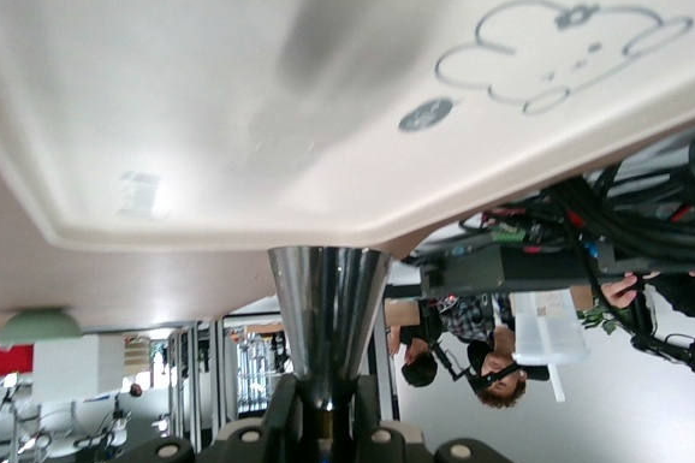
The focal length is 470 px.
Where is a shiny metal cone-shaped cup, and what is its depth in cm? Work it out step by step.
Location: (330, 286)
Edge pixels: (330, 248), (330, 409)
Apparent size = 409 - 248 = 161 px
True size ~ 4.7 cm
Depth = focal length * true size / apparent size = 470 * 4.7 / 161 = 13.7 cm
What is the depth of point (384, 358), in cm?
51.2
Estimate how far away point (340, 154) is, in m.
0.211
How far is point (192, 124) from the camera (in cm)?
16.8
